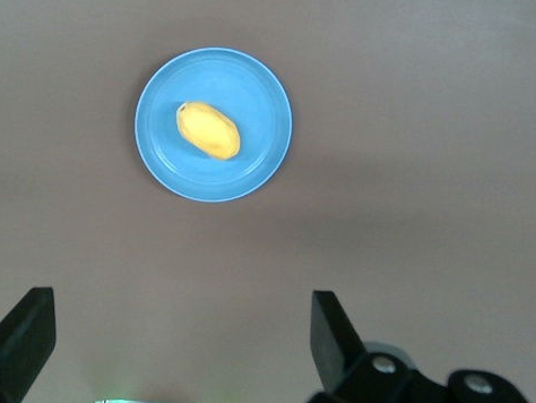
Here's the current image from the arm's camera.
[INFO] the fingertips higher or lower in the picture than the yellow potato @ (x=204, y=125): Lower
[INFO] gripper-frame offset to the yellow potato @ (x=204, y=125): Right by 0.1 centimetres, up by 3.7 centimetres, forward by 35.8 centimetres
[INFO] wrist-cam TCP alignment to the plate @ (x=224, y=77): Right by 2.6 centimetres, up by 9.4 centimetres
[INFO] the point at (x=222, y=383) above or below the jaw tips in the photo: Below
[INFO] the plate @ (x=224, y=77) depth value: 55.7 centimetres
